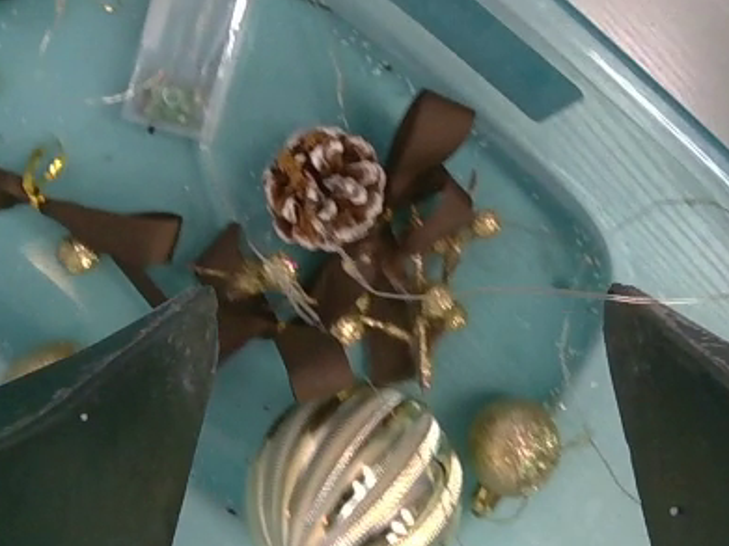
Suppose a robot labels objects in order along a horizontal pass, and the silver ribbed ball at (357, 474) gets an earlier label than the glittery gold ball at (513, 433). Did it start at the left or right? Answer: left
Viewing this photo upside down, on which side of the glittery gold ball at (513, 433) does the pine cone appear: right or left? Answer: right
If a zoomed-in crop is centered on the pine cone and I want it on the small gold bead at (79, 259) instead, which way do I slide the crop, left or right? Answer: left
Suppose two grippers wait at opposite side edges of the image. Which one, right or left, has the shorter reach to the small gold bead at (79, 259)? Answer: left
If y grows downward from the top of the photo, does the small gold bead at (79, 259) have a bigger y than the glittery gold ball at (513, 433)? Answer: no
